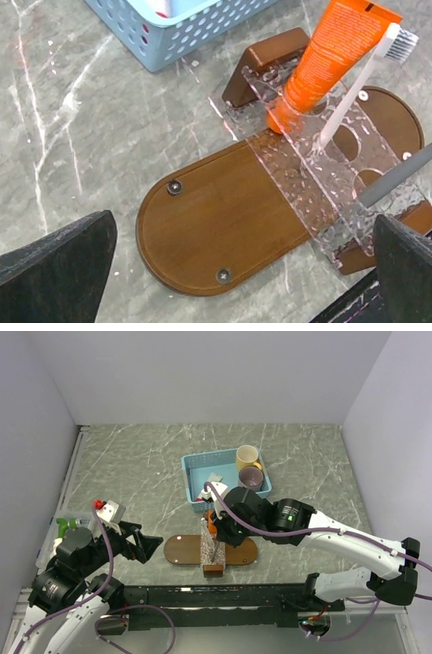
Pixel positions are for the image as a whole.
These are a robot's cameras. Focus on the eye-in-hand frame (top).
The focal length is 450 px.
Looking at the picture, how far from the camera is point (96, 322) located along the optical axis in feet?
1.083

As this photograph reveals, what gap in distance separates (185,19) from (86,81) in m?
0.108

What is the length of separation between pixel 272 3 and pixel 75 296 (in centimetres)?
43.0

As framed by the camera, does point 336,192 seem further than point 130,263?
No

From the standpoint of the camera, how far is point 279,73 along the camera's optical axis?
351 millimetres

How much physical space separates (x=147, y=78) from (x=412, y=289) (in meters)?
0.349

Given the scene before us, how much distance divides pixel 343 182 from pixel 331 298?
4.60 inches

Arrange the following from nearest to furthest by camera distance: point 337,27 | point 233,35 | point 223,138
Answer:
1. point 337,27
2. point 223,138
3. point 233,35

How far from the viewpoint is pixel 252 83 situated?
13.62 inches

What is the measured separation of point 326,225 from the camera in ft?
1.179

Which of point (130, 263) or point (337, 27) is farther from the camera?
point (130, 263)

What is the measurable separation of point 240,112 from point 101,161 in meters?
0.124

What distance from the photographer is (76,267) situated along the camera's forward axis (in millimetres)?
121

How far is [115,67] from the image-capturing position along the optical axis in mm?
415

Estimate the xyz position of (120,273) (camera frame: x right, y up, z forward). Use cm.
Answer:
(-7.2, -8.5, 34.7)

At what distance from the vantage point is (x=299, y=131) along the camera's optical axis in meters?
0.337

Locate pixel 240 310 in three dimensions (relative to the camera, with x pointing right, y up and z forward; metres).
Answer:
(0.021, -0.120, 0.358)

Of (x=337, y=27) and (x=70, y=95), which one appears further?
(x=70, y=95)

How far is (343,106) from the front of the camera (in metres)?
0.298

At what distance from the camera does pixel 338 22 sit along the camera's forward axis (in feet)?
0.933

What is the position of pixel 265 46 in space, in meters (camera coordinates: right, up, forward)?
(0.039, 0.089, 0.346)

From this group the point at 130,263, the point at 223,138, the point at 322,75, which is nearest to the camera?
the point at 322,75

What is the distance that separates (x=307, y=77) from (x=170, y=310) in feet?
0.669
